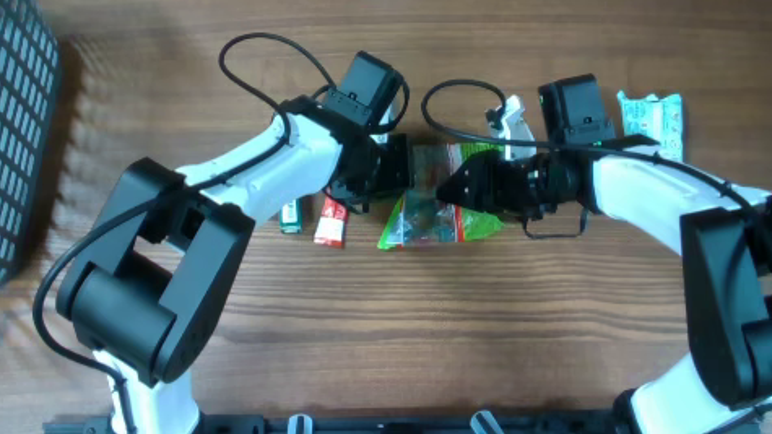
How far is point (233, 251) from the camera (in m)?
0.468
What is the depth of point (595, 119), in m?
0.742
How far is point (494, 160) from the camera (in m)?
0.810
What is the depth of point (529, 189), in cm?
79.9
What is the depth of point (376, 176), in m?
0.802
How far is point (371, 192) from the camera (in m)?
0.829
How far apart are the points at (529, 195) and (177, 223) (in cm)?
42.1
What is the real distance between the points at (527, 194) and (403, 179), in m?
0.134
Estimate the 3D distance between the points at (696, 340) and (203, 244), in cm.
33.4
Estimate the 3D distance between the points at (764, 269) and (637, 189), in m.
0.120
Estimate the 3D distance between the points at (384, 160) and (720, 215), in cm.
39.4
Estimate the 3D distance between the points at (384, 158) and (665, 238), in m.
0.325
